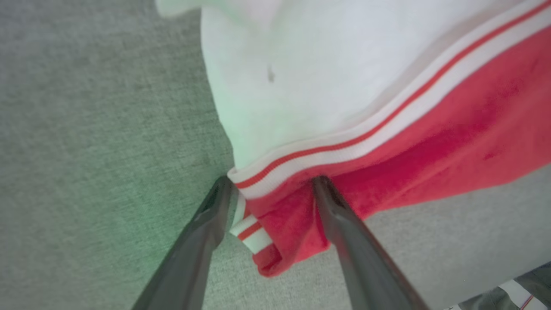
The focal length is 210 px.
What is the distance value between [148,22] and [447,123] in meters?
0.140

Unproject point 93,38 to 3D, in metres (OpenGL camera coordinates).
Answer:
(-0.065, 0.041, -0.074)

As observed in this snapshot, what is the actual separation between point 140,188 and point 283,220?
2.57 inches

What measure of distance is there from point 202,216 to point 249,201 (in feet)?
0.079

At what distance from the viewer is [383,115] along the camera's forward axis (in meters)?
0.094

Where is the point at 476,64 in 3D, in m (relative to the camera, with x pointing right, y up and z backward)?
(0.093, 0.039, -0.092)

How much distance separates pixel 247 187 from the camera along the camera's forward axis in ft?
0.302

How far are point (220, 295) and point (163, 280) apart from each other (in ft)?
0.275

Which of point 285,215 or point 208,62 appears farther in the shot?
point 285,215

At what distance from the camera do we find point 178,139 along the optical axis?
0.088 meters

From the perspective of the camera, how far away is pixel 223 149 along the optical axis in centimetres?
9.0

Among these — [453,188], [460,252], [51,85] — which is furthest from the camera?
[460,252]

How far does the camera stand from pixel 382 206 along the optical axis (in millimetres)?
108

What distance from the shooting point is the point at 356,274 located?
0.063m

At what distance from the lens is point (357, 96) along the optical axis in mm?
91

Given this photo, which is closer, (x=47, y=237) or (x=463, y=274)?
(x=47, y=237)

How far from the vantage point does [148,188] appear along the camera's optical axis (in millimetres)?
93

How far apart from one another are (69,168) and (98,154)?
0.046 ft

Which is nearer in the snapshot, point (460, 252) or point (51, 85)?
point (51, 85)

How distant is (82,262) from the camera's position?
10.0cm

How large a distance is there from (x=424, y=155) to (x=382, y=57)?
0.180 ft

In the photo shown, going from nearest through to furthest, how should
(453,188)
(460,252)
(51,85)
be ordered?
(51,85), (453,188), (460,252)

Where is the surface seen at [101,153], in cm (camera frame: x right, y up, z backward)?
(-7.0, -0.2, -8.5)
